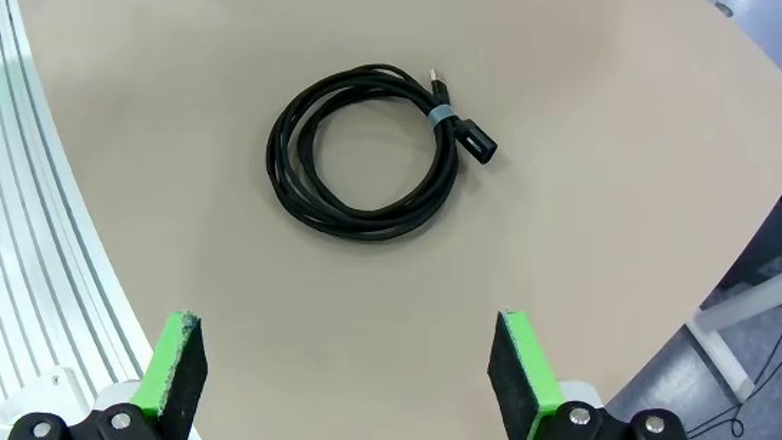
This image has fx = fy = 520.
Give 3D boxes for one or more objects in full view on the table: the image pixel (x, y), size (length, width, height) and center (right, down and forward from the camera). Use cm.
- black power cord: [295, 182]; [14.7, 13.3, 2.6]; [-1.4, -5.1, 36.6] cm

